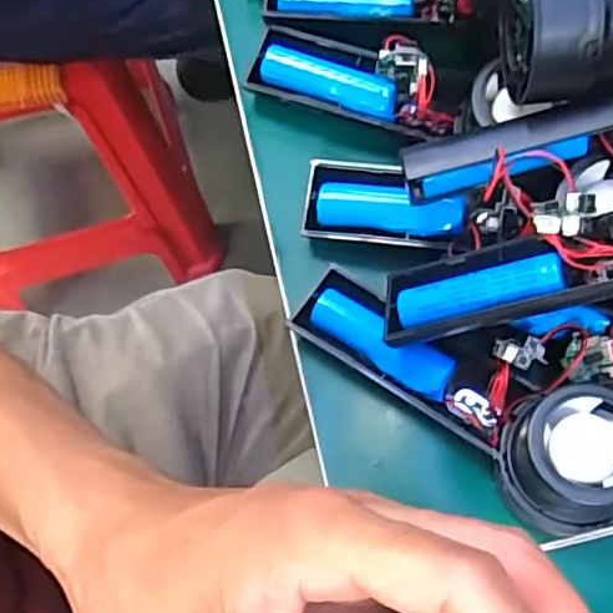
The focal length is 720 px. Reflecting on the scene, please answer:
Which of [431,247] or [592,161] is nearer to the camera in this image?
[592,161]

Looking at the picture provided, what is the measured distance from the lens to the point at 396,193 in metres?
0.335

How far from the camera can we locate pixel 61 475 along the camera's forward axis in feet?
0.743

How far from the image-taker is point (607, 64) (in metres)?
0.274

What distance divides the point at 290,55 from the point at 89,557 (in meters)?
0.261

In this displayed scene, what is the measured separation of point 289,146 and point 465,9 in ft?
0.367

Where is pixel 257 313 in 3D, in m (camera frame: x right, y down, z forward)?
(-0.037, 0.008, 0.567)

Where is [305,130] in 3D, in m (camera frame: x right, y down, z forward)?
(0.001, -0.086, 0.375)

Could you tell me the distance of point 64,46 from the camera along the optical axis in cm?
67.5

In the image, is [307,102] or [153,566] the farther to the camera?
[307,102]

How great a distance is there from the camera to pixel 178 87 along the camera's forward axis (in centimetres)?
121.1

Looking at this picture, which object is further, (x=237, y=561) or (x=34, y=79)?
(x=34, y=79)

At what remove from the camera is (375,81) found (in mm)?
356

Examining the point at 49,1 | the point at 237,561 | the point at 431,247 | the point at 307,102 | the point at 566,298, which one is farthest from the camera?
the point at 49,1

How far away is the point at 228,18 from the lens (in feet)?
1.326

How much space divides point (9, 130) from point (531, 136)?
3.310ft

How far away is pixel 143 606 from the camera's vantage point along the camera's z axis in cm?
18.5

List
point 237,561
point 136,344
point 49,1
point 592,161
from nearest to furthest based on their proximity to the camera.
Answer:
point 237,561
point 592,161
point 136,344
point 49,1

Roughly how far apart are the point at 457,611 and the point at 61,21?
0.620 meters

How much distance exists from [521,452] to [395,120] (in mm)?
171

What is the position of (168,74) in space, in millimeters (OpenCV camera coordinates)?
(-209, -354, 1196)

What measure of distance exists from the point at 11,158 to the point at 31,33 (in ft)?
1.758

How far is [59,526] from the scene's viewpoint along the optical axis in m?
0.217
